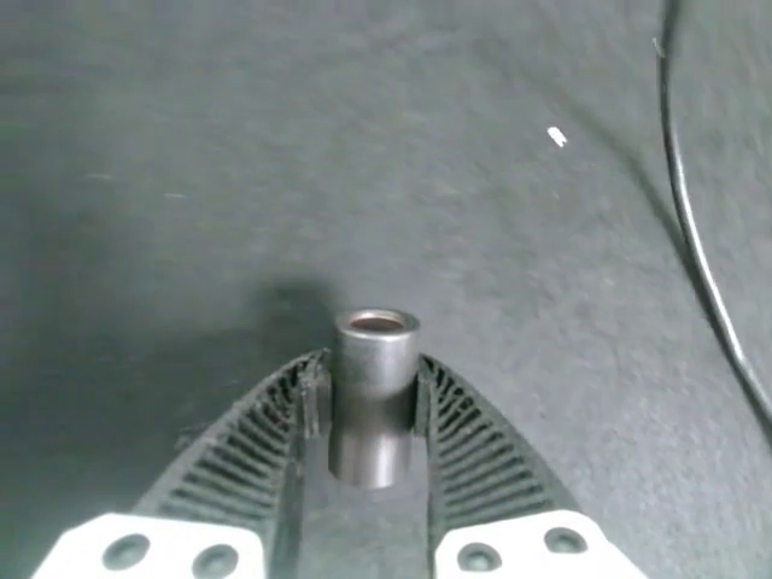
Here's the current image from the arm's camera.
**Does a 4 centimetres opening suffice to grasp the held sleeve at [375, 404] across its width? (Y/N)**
Y

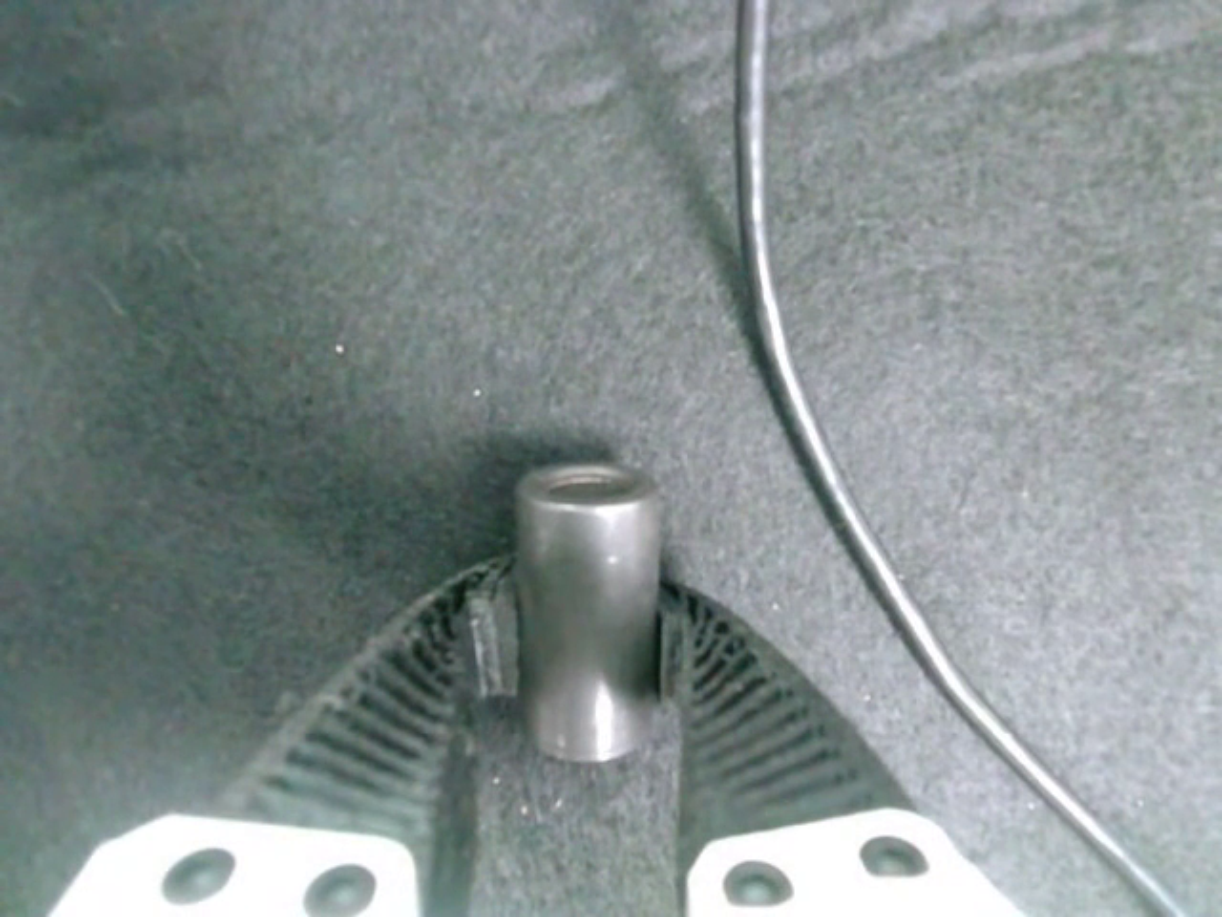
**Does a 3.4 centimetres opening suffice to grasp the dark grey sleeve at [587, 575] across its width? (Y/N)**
Y

